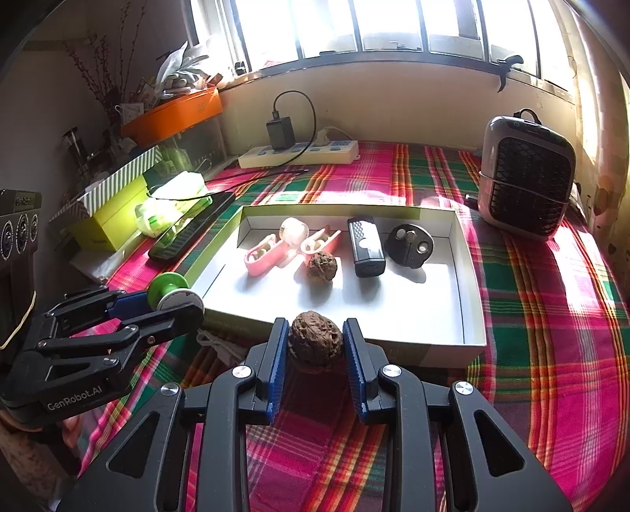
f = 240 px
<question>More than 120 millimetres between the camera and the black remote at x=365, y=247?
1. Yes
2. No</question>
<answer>1</answer>
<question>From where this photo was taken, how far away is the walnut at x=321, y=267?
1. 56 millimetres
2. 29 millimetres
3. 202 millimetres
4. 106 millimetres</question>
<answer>3</answer>
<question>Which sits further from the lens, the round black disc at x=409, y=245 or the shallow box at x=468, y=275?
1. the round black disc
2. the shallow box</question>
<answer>1</answer>
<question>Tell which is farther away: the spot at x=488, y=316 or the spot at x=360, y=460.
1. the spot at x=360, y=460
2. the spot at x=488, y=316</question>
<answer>2</answer>
